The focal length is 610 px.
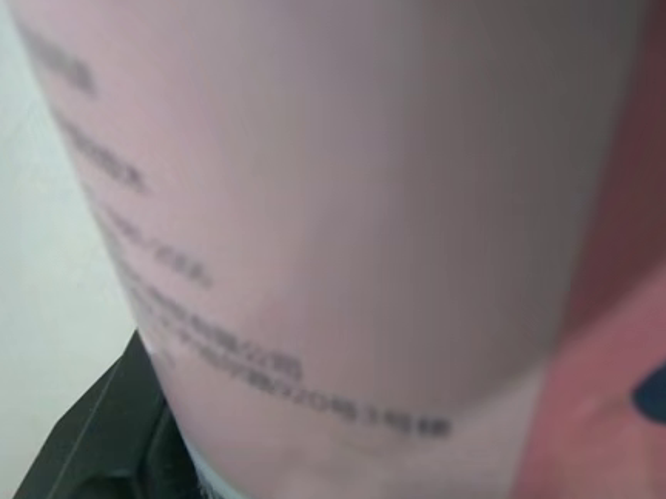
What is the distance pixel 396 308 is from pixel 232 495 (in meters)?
0.030

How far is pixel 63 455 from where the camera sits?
2.41 inches

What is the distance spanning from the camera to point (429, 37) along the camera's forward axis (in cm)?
3.2

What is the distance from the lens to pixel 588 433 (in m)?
0.049

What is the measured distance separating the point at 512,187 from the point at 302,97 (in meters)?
0.013

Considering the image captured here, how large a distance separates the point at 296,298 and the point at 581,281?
0.020 m

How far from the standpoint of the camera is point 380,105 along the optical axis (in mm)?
35

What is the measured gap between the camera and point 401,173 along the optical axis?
3.7 cm

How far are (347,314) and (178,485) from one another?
33 millimetres

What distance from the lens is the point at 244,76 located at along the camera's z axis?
3.7 cm

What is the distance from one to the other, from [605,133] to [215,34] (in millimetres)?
23

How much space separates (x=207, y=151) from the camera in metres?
0.041

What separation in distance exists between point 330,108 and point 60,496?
46 mm

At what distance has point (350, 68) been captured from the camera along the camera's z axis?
0.034 m

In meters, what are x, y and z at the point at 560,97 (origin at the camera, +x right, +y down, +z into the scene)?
(0.013, -0.008, 0.033)

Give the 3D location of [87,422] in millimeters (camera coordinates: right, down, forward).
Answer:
(-25, 18, 64)

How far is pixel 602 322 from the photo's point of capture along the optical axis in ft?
0.135

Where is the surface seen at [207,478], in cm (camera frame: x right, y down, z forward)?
(-1.3, 2.3, 6.2)
